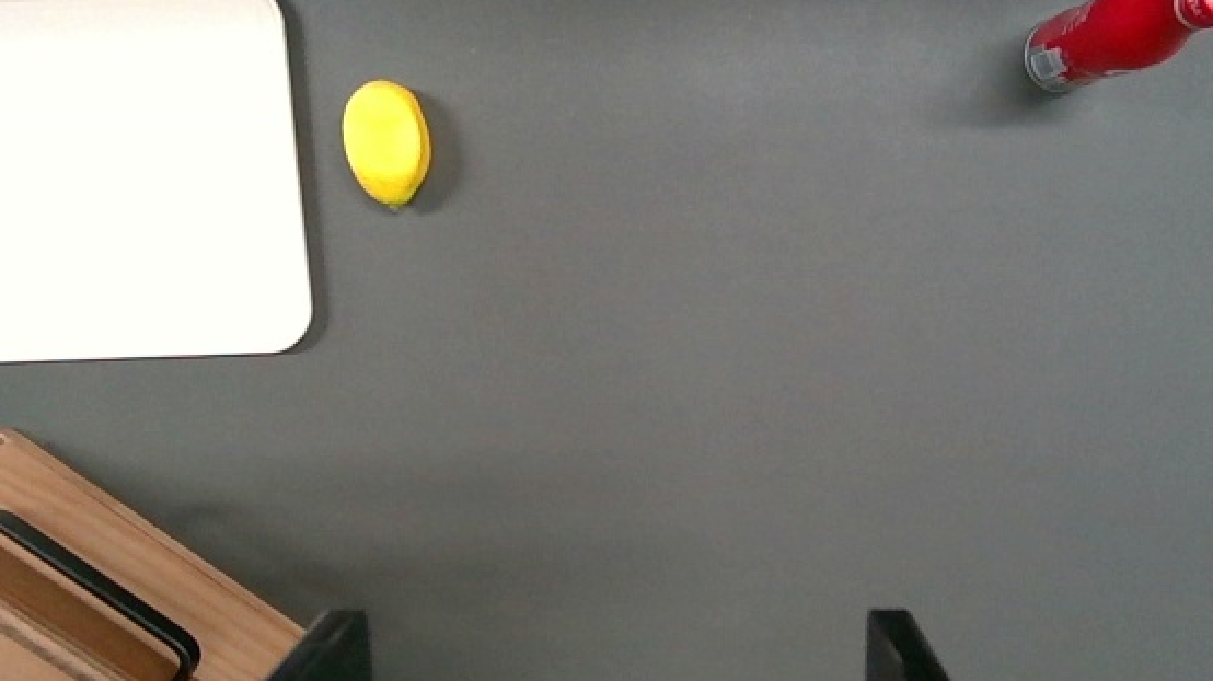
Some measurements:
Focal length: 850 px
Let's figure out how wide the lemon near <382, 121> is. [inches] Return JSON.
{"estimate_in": 2.3}
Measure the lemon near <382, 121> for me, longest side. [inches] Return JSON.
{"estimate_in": 3.3}
